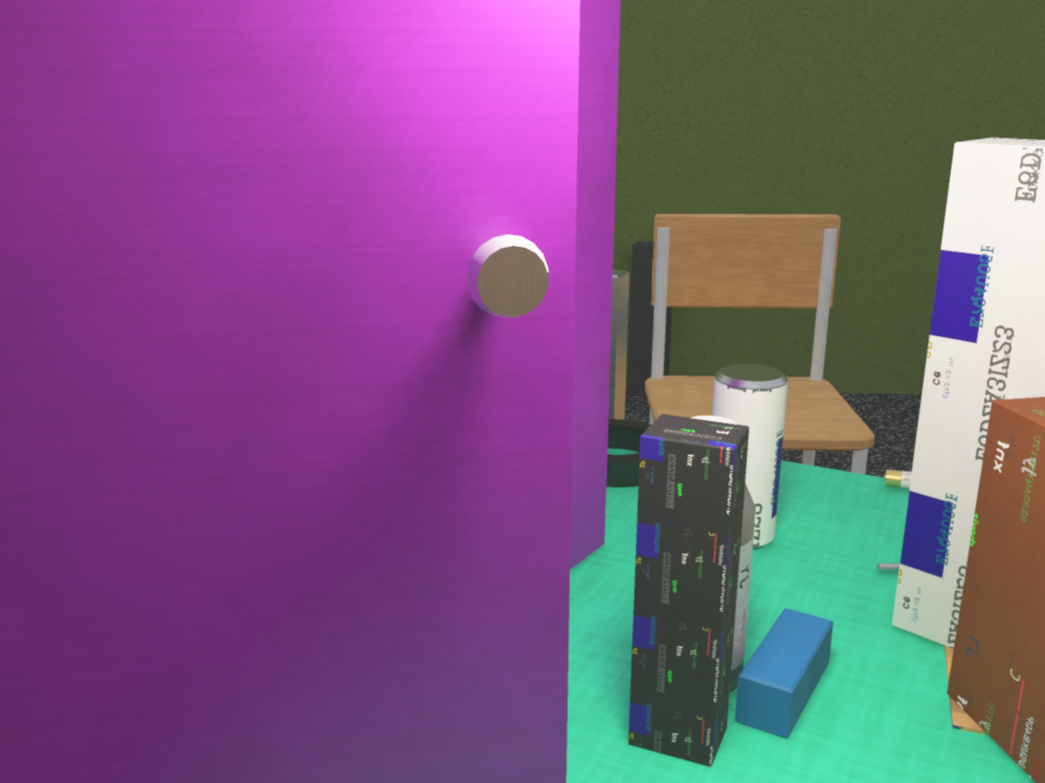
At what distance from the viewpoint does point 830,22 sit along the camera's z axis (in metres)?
3.364

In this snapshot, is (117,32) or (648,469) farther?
(648,469)

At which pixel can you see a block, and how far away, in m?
[784,672], 0.547 m

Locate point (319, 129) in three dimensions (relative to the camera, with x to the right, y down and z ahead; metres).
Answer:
(-0.066, -0.086, 0.325)

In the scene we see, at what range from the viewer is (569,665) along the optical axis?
0.609 metres

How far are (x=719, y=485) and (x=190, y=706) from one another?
25.0 centimetres

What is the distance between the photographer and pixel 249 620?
372mm

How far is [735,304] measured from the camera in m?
2.342

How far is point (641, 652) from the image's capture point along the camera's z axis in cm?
51.7

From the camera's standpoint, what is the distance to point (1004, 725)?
1.729 ft

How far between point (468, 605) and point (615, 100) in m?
0.391

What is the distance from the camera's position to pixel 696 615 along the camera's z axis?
1.633 feet

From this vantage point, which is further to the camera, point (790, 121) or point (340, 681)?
point (790, 121)

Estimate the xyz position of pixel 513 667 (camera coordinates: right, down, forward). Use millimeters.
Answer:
(-4, 112, 405)

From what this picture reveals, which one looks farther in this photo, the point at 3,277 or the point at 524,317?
the point at 524,317

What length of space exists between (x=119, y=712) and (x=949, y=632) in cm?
48.6

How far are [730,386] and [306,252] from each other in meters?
0.444

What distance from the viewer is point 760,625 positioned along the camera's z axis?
0.653 metres
